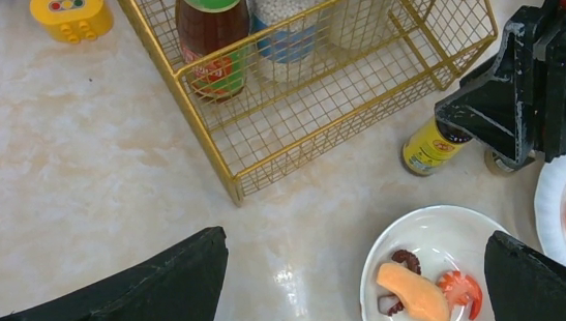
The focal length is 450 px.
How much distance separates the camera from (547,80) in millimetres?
222

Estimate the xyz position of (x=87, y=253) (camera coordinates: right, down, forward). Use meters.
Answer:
(-0.172, 0.083, 0.423)

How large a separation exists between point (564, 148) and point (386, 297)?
208 mm

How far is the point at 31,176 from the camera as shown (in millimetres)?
442

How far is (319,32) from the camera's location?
1.261ft

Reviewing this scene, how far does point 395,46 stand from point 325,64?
85mm

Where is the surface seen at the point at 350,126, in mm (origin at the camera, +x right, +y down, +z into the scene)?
(69, -34, 450)

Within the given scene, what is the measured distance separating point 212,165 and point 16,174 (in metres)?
0.173

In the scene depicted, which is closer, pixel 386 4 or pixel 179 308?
pixel 179 308

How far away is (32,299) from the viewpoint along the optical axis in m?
0.411

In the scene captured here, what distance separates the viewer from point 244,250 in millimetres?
426

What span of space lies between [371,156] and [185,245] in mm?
348

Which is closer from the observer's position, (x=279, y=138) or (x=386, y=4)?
(x=386, y=4)

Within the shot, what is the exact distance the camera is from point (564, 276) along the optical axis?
0.091m

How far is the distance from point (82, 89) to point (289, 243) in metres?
0.249

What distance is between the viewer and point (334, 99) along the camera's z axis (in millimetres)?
470

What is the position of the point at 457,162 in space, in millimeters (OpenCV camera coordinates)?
(186, 1, 455)

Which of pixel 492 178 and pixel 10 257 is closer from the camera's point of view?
pixel 10 257

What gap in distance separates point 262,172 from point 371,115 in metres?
0.126

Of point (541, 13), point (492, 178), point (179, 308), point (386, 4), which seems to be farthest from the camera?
point (492, 178)

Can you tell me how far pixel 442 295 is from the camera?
38.0cm

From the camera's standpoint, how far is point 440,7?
510mm

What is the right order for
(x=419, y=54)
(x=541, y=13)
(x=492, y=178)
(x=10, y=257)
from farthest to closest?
(x=419, y=54), (x=492, y=178), (x=10, y=257), (x=541, y=13)
